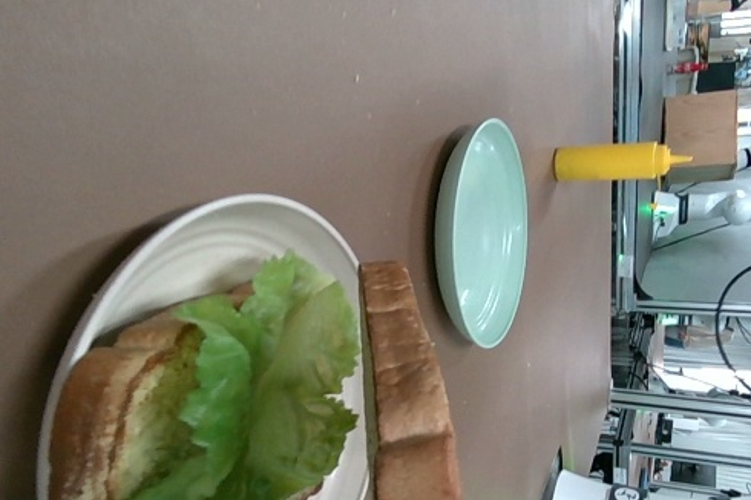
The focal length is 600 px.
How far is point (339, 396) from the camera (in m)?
0.343
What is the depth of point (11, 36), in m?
0.186
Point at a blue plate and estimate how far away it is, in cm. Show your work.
Position in the image: (480, 213)
Edge pixels: (481, 125), (481, 345)
Span in the image = 345 - 125 = 220 px
Real span: about 19.5 cm
Distance from the camera = focal length * real span / span in the image = 600 * 19.5 / 220 = 53.2 cm
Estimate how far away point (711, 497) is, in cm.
92.5
